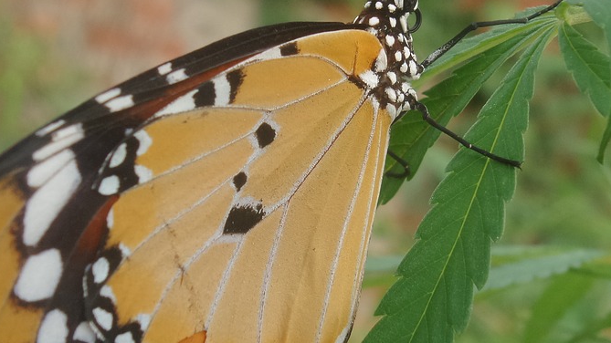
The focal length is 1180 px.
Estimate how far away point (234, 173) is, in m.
0.100
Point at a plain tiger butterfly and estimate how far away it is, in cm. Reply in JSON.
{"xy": [178, 222], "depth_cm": 10.0}
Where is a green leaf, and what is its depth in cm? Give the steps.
Location: (456, 93)
Edge pixels: (381, 201), (549, 18)
Size in pixels = sqrt((549 - 381)^2 + (201 - 18)^2) = 248 px
Real size: about 1.7 cm
Depth = focal length * real size / size in pixels = 1180 * 1.7 / 248 = 8.1 cm
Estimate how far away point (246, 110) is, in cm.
10.0
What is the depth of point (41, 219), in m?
0.099
